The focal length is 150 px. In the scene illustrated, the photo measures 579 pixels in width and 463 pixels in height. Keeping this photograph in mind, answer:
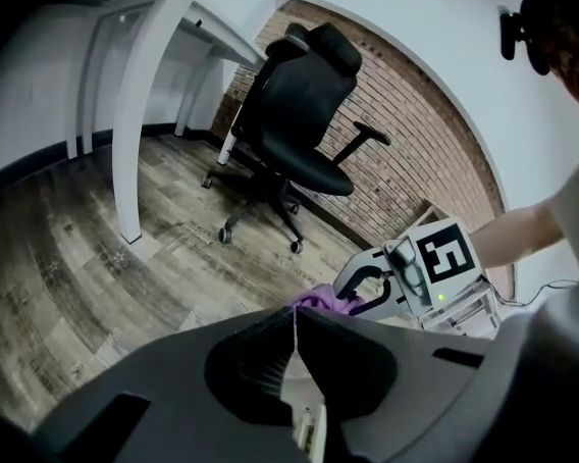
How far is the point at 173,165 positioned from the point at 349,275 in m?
1.046

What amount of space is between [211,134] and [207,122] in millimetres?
104

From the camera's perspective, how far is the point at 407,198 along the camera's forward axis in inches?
41.50

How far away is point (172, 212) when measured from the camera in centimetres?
57.1

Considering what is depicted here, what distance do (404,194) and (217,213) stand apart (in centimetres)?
132.7

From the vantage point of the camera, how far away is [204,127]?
1.089 meters

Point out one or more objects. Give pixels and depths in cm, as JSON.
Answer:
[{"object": "black office chair", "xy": [295, 130], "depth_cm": 73.2}]

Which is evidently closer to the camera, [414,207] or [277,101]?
[277,101]

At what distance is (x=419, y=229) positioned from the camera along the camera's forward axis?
0.144 meters

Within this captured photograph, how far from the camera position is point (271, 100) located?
1.936 feet

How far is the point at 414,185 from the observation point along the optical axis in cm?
98.6

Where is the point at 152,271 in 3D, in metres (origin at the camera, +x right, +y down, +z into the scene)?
(-0.432, 0.127, 0.390)

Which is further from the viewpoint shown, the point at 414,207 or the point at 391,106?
the point at 414,207

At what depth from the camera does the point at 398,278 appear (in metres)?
0.165

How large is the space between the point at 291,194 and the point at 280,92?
30.80 inches

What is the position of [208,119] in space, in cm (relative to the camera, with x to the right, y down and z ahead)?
(-69.2, -94.4, 105.9)

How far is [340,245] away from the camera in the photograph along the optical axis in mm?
1199

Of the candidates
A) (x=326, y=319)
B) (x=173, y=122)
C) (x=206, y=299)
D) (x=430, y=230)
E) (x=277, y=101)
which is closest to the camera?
(x=326, y=319)
